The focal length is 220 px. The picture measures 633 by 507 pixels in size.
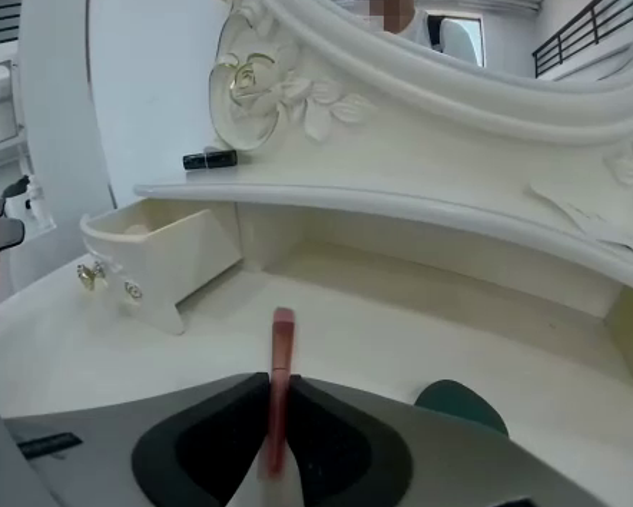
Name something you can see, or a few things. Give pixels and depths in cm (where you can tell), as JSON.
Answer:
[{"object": "slim red makeup stick", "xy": [279, 344]}, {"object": "open cream vanity drawer", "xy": [158, 258], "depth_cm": 11.0}]

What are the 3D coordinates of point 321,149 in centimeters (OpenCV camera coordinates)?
(0.7, -11.1, 22.0)

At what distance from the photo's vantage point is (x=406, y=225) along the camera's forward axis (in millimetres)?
214

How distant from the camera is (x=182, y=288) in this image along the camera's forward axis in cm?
13.7

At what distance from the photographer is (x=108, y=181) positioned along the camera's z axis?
1.862 feet

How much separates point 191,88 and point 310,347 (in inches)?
17.27

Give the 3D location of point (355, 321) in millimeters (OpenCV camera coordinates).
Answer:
(29, 48, 150)

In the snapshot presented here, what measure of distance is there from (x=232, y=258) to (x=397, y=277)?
152mm

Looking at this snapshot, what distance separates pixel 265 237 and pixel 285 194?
0.079m

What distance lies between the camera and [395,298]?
0.173 meters

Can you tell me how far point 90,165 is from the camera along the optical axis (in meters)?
0.492

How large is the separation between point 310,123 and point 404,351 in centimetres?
22.3

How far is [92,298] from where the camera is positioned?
0.146 meters

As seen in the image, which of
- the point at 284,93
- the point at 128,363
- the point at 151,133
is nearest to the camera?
the point at 128,363

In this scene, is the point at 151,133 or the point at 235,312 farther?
the point at 151,133

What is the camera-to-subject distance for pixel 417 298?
173 mm

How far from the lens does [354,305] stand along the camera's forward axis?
0.164 m

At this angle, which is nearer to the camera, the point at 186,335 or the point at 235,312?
the point at 186,335
